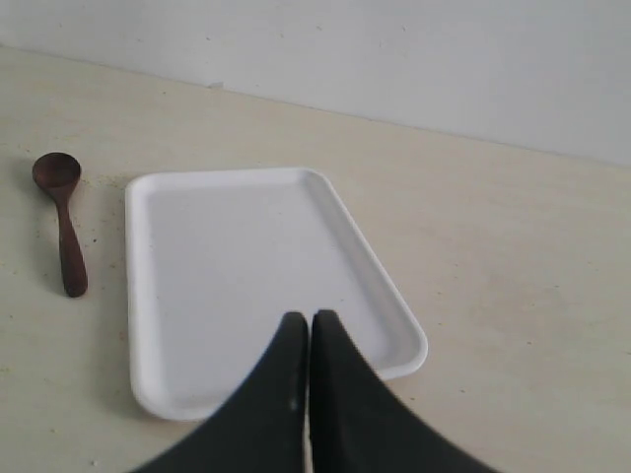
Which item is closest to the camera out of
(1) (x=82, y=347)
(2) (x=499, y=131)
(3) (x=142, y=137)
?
(1) (x=82, y=347)

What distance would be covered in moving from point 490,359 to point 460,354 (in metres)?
0.022

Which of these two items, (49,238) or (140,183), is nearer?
(49,238)

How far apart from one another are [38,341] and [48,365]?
0.022 meters

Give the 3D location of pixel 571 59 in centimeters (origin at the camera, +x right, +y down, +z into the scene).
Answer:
(30.8, -18.7, 58.7)

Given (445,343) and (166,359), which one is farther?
(445,343)

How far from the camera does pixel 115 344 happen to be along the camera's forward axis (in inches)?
12.72

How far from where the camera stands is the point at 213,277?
38.4 cm

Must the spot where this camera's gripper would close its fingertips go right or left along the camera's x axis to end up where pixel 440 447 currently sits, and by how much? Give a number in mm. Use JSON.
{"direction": "right", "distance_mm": 18}

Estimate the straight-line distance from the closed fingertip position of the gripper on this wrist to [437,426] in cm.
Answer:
22.6

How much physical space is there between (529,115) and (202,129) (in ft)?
1.373

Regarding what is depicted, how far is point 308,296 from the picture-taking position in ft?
1.255

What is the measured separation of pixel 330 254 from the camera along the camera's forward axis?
0.427 meters

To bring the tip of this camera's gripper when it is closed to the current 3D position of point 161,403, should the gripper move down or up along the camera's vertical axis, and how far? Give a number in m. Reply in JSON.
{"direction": "down", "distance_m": 0.080}

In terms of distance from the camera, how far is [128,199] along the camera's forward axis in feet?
1.442

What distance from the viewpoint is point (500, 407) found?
1.068ft

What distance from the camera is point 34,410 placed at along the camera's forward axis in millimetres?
280

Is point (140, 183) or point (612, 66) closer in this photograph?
point (140, 183)

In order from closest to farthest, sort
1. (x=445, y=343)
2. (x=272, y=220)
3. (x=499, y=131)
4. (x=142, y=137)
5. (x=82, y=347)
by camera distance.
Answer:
1. (x=82, y=347)
2. (x=445, y=343)
3. (x=272, y=220)
4. (x=142, y=137)
5. (x=499, y=131)

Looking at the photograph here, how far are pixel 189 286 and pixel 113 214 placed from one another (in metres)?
0.115

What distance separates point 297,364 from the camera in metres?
0.089

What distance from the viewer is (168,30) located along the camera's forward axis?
645mm

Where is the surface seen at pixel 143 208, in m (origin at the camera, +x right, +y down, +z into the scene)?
(-0.153, -0.007, 0.440)

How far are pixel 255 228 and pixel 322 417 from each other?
35.9cm

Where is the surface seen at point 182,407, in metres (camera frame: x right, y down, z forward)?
(-0.078, 0.115, 0.294)

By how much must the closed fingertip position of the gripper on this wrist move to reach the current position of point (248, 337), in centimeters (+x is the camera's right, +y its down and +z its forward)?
(-4.5, 5.4, 22.2)

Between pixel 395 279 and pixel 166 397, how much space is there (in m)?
0.205
